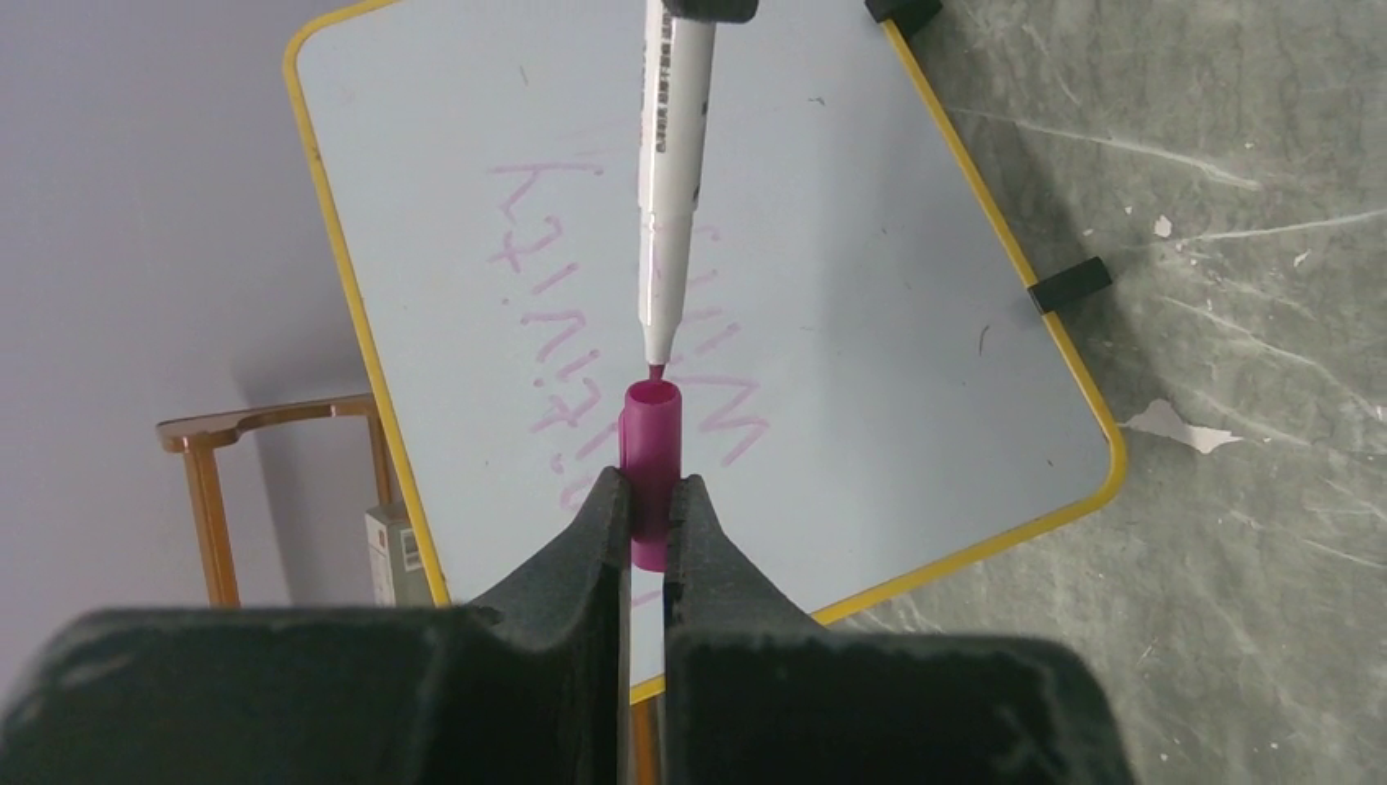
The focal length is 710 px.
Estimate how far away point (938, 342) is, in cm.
29.6
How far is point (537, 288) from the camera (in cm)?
30.4
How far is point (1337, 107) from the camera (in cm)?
24.0
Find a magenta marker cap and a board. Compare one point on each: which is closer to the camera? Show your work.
Magenta marker cap: at (651, 416), depth ≈ 12.9 cm
Board: at (903, 440), depth ≈ 28.7 cm
Comparison: 12.9 < 28.7
Answer: magenta marker cap
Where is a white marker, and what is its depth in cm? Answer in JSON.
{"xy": [676, 36], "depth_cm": 9.6}
